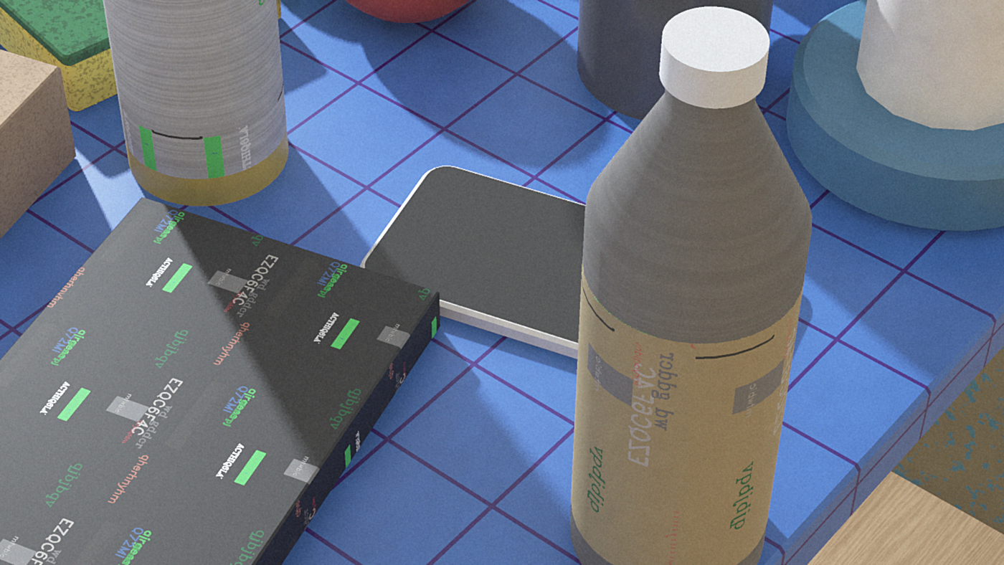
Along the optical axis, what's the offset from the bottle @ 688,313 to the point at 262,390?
About 14.2 cm
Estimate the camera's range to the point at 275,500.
About 70.3 cm
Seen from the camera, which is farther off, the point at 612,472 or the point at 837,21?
The point at 837,21
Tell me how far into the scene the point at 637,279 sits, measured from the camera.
About 59.7 cm
